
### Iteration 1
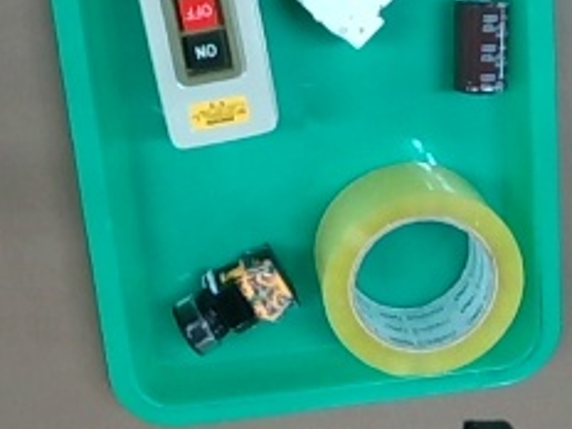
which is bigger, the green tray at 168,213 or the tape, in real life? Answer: the green tray
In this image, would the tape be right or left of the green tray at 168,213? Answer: right

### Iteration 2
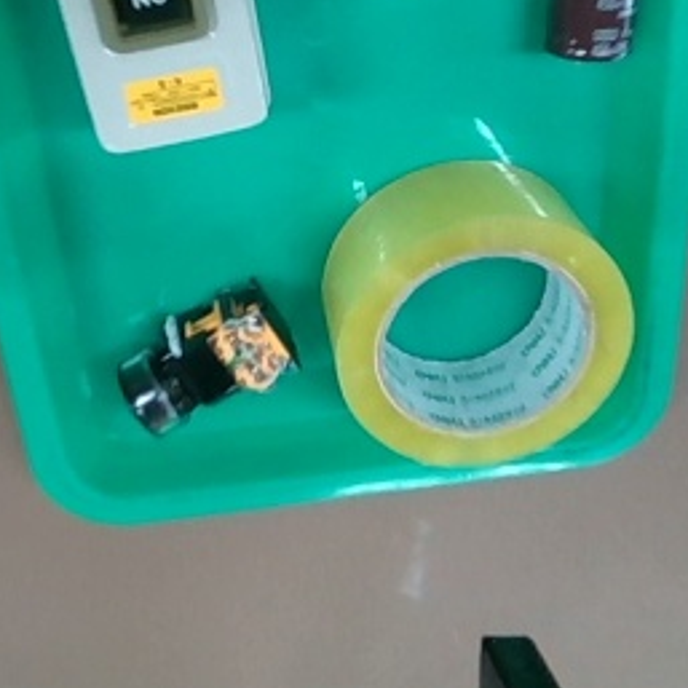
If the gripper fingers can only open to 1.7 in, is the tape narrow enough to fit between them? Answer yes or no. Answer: no
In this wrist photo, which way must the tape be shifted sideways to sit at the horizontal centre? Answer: left
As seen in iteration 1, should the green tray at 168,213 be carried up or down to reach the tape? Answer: down
